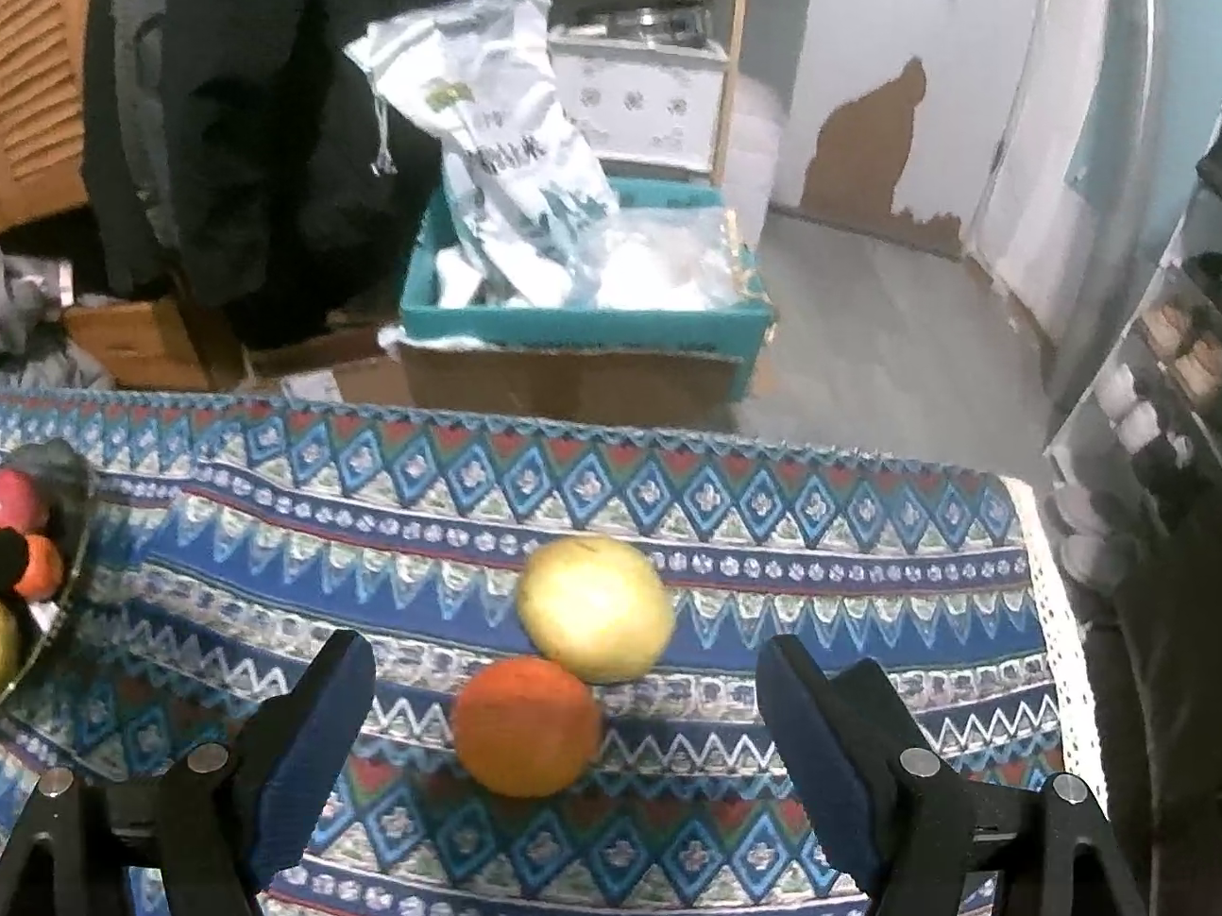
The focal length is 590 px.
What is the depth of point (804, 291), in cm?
121.7
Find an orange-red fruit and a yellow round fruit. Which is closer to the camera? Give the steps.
Orange-red fruit: at (524, 720), depth ≈ 23.1 cm
Yellow round fruit: at (592, 602), depth ≈ 26.0 cm
Depths: 23.1 < 26.0
Closer to the camera: orange-red fruit
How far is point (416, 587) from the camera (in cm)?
31.9
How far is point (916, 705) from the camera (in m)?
0.275
